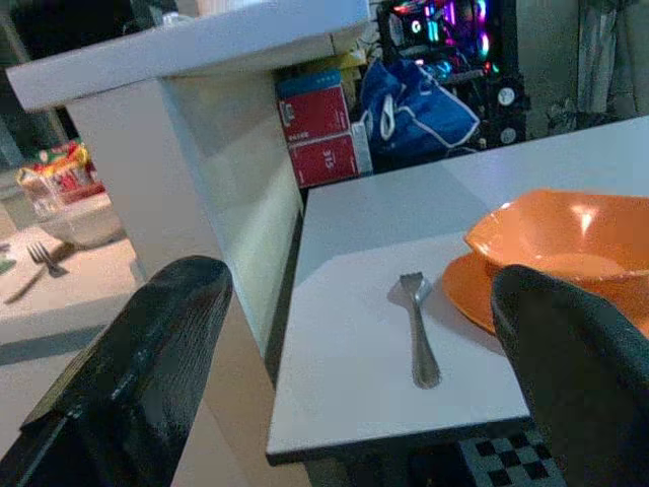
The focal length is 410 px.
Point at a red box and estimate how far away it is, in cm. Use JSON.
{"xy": [316, 114], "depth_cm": 95.7}
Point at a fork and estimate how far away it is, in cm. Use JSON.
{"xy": [39, 254], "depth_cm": 69.5}
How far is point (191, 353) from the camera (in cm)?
7.7
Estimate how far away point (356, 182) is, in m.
0.922
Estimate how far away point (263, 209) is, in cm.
63.8
